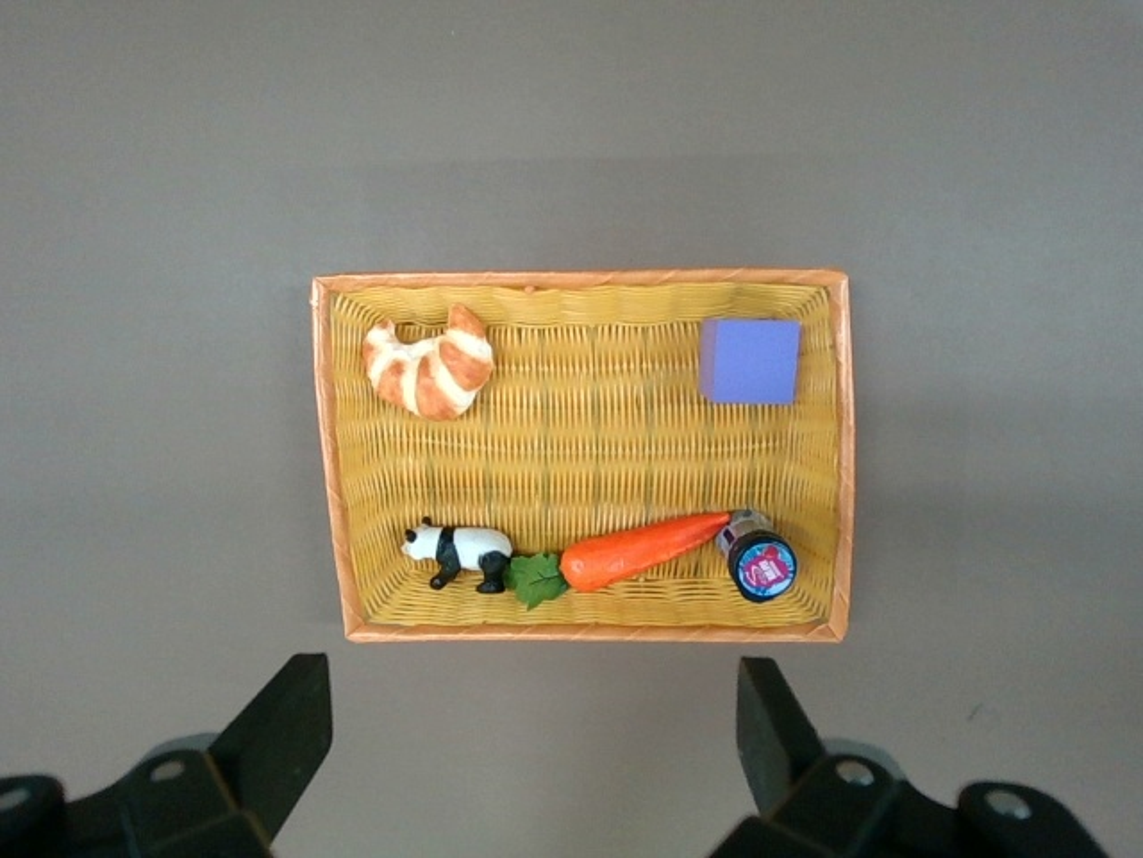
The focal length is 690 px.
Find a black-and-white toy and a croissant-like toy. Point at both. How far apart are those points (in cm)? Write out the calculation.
Black-and-white toy: at (477, 549), depth ≈ 56.1 cm
Croissant-like toy: at (434, 376), depth ≈ 52.6 cm
Difference across the image ≈ 14.0 cm
Depth difference = 56.1 - 52.6 = 3.5 cm
Distance = sqrt(difference across the image^2 + depth difference^2) = sqrt(14.0^2 + 3.5^2) = 14.4 cm
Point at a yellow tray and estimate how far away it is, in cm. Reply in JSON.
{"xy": [590, 437], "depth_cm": 57.8}
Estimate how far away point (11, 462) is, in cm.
59.4
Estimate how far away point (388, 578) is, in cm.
57.4
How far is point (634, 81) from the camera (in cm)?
54.3
